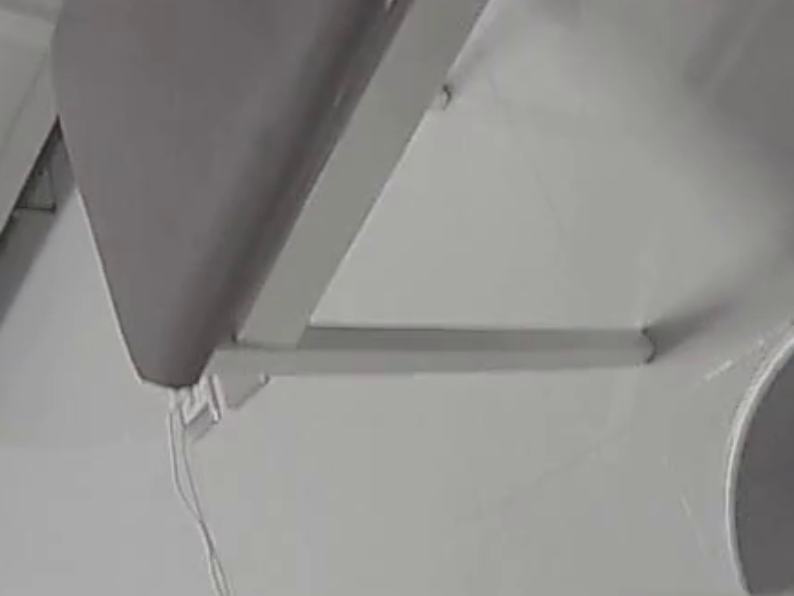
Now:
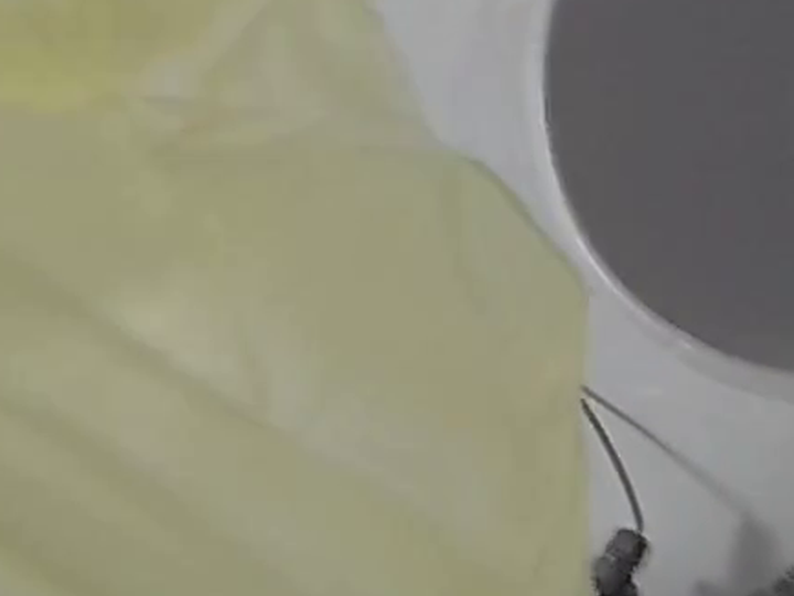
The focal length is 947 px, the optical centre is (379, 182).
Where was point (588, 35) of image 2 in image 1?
[764, 499]
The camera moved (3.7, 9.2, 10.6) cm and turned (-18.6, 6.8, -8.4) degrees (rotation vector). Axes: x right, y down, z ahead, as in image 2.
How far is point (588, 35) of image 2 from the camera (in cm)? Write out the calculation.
Match in image 1: (764, 499)
Lens distortion: too large to triangulate
Depth by eye ≈ 39.6 cm
